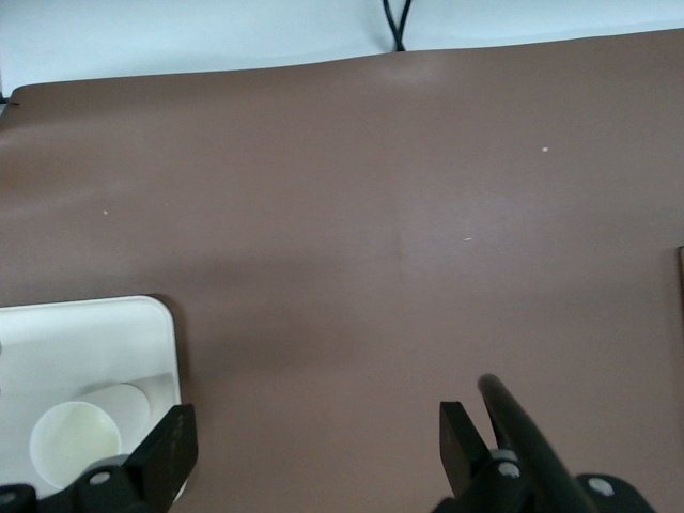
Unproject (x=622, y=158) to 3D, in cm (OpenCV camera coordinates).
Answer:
(29.8, -10.7, 43.9)

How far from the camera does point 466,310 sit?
438mm

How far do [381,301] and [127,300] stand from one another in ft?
0.87

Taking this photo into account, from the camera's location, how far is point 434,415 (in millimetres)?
439

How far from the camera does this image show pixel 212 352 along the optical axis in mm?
435

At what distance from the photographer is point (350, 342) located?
17.21 inches

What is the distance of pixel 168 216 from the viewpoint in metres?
0.43

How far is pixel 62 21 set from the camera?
0.43 meters

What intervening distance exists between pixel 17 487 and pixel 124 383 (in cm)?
37.3

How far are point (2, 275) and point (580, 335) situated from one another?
2.022ft

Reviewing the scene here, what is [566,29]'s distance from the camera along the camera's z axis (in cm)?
43.8

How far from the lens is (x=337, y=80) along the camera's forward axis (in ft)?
1.43

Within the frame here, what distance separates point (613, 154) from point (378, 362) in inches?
13.23

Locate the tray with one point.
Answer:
(107,330)

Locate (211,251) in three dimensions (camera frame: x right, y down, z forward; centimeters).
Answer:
(-14.0, -0.7, 43.4)
